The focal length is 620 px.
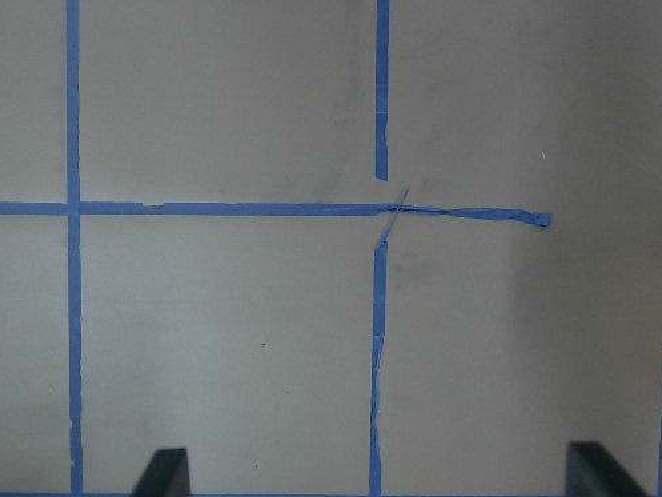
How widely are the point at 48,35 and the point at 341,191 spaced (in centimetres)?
25.9

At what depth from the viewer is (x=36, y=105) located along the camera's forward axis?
0.482 metres

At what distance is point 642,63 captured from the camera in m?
0.485

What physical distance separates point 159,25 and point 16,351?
0.283 m

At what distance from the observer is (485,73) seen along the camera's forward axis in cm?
48.4

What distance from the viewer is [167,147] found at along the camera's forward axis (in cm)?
48.5

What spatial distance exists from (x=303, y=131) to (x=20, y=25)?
0.770 ft

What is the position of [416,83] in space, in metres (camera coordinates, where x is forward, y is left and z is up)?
(0.484, -0.067, 0.130)

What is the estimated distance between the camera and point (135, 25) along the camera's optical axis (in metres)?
0.477

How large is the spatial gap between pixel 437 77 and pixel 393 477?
1.059 feet

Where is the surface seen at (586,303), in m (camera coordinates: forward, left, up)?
(0.499, -0.205, -0.044)

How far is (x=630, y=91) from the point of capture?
0.486 metres

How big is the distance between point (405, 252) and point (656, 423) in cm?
24.8

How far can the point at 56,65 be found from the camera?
47.9 centimetres

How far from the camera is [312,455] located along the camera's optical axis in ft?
1.657

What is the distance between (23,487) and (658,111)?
1.946 ft

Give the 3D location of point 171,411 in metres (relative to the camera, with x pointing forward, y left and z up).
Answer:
(0.501, 0.129, -0.131)

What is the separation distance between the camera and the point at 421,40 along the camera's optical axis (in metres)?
0.481
